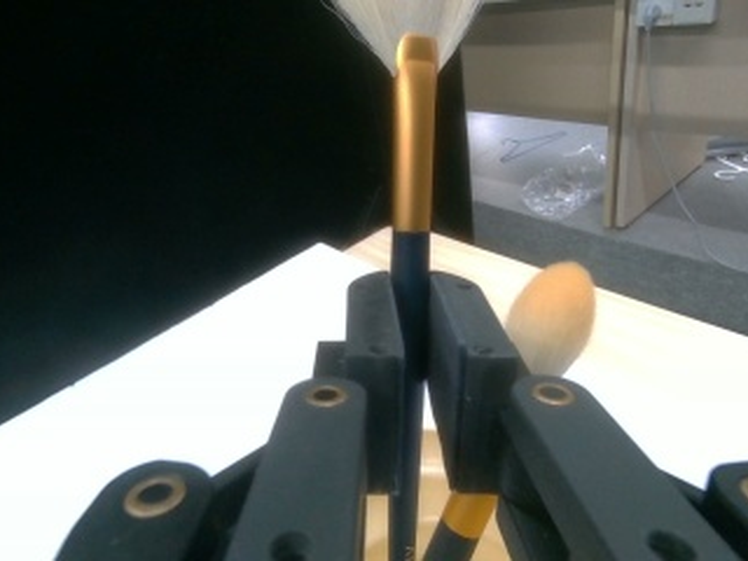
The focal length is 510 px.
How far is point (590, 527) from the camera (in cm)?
4.9
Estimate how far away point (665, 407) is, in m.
0.271
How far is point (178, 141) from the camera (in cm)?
61.7
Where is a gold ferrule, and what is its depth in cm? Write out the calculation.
Location: (414, 82)
Edge pixels: (410, 230), (417, 36)
Size in pixels = sqrt((417 - 410)^2 + (230 - 36)^2) = 194 px
Real size ≈ 3.2 cm
Depth = focal length * real size / size in pixels = 510 * 3.2 / 194 = 8.4 cm
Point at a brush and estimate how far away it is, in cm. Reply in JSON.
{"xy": [412, 29], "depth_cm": 8.6}
